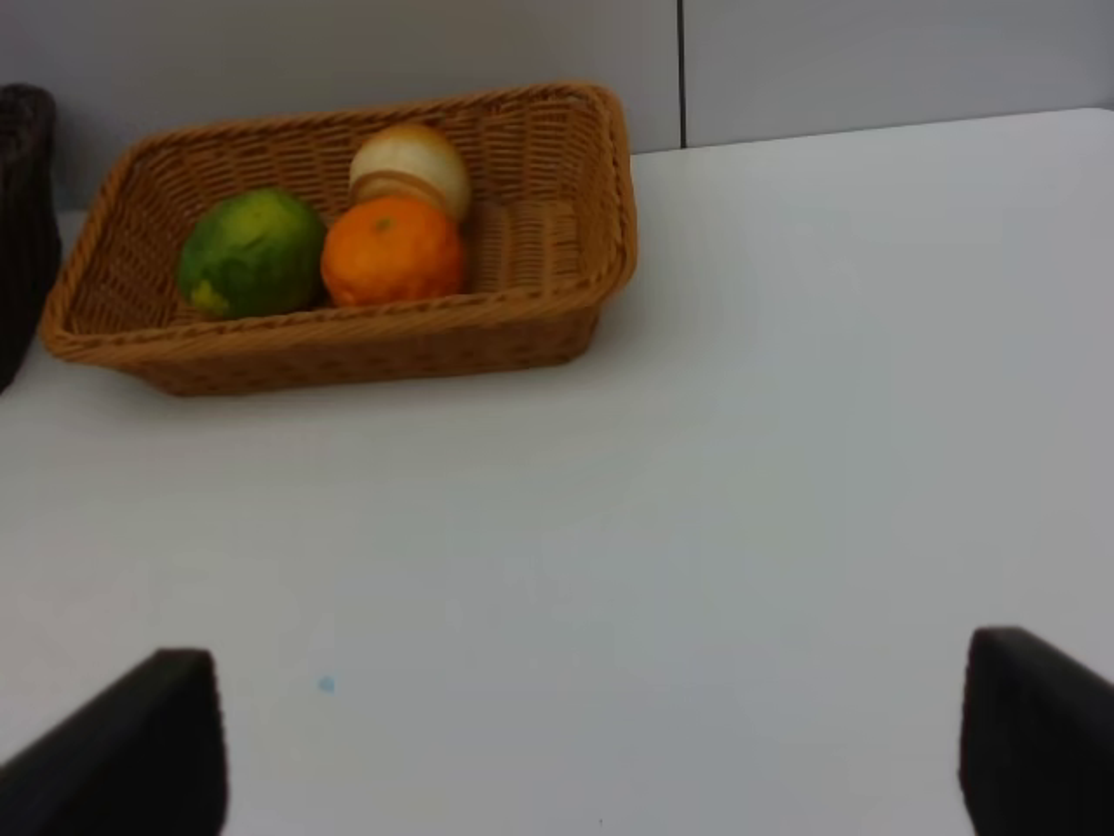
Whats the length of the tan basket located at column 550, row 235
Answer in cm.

29.6 cm.

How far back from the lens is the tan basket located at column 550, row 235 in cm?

62.0 cm.

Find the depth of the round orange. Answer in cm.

53.0 cm.

